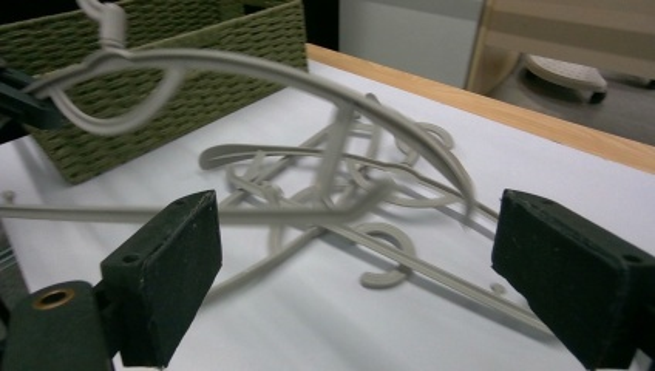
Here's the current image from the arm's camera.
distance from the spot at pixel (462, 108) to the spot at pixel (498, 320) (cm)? Roughly 33.6 cm in a straight line.
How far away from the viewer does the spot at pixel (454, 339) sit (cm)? The spot at pixel (454, 339) sits about 23.5 cm away.
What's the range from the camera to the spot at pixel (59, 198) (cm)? Close to 37.2 cm.
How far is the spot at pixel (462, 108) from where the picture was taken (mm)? I'd say 493 mm.
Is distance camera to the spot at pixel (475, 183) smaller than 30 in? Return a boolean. true
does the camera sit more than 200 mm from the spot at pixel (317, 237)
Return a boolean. true
